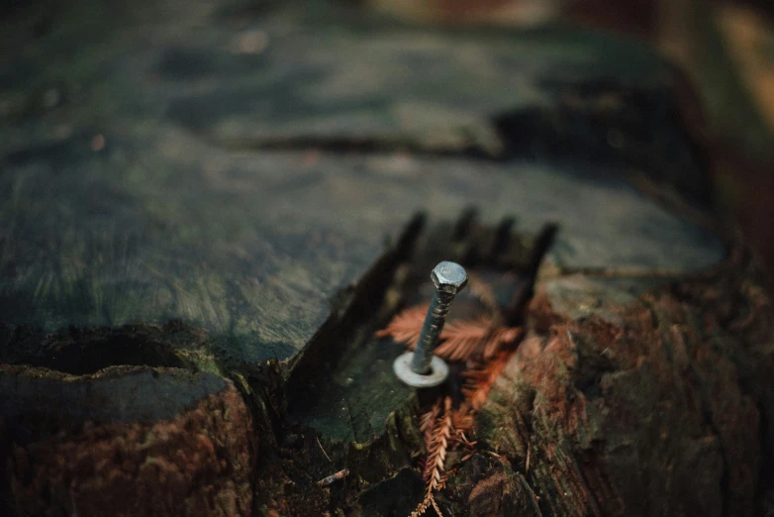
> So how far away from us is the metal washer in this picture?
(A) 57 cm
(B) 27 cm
B
